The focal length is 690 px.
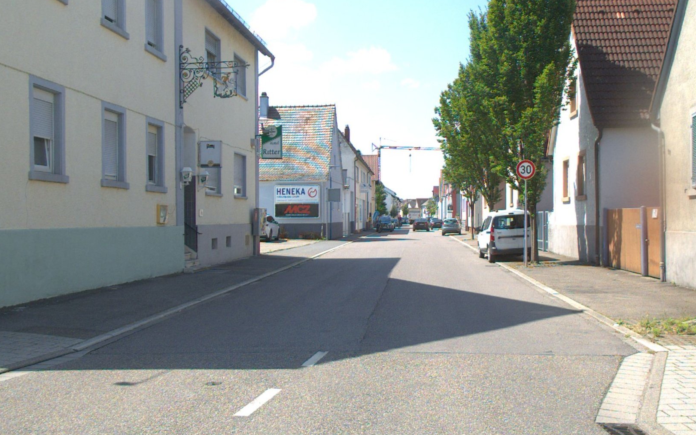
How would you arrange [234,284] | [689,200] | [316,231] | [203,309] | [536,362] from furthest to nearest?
[316,231], [234,284], [689,200], [203,309], [536,362]

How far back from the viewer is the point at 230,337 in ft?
30.7

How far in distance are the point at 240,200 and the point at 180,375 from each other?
62.9ft

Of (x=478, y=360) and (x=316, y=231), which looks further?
(x=316, y=231)

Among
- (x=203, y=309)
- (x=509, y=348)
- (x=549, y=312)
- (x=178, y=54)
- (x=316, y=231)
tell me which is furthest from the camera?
(x=316, y=231)

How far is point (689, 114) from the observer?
48.0 ft

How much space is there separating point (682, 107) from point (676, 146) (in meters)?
0.90

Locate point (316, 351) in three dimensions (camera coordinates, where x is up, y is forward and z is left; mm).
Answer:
(-1510, 8225, 372)

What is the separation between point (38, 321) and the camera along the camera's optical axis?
1063 centimetres

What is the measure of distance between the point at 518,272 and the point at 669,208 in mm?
4737

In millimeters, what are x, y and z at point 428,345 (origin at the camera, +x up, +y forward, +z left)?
(-1506, 8589, -996)

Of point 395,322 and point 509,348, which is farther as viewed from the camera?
point 395,322

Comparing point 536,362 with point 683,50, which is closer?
point 536,362

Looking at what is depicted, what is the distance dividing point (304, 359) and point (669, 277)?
37.3 feet

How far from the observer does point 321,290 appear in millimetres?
15270

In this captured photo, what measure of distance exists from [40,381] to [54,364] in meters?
1.06

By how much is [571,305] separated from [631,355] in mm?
4678

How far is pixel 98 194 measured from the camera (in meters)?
15.0

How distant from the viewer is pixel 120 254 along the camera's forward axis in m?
15.9

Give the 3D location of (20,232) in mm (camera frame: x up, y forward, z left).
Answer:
(-246, 12147, 5680)

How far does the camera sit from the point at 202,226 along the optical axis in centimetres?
2145

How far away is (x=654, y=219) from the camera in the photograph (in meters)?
17.2

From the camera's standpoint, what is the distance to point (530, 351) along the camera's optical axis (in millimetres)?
8039
